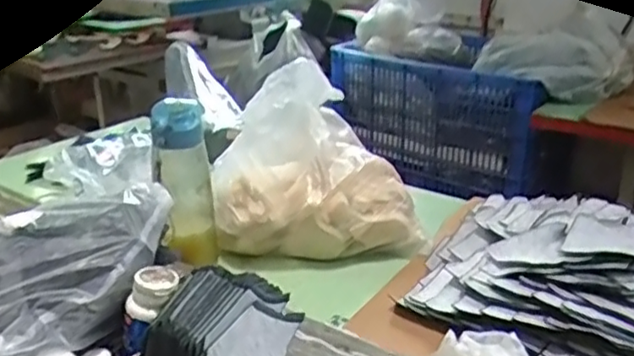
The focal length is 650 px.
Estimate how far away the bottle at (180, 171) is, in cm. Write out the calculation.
Opposite edges: (174, 97), (191, 264)
Physical span ≈ 21.7 cm
Apparent span = √((191 - 174)² + (264 - 97)²) = 168 px
Distance = focal length × physical span / apparent span = 650 × 21.7 / 168 = 84.0 cm
